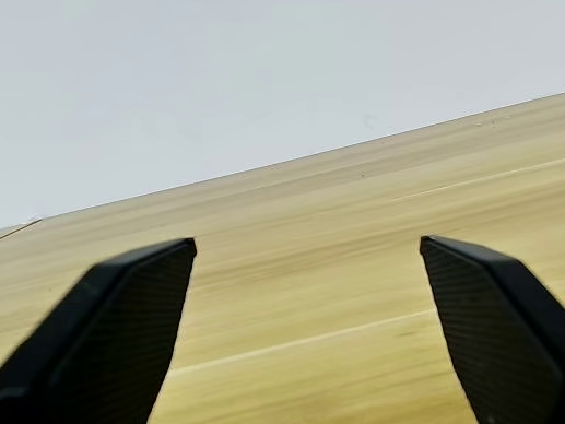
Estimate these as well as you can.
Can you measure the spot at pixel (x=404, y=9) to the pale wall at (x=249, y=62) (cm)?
26.5 cm
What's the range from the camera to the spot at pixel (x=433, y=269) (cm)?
9.2 cm
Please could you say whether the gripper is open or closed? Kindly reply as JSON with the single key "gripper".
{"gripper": "open"}
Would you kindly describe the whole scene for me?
The view shows a light, wood-grained surface with a few pale lines running across it, tilted in the frame. Behind it is a plain, pale grey background. Two dark, ridged gripper fingers reach in from the lower left and lower right, with no object between them.
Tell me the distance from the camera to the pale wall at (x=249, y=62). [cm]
57.4 cm
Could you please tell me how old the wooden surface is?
Sorry, the photo can't show its age.
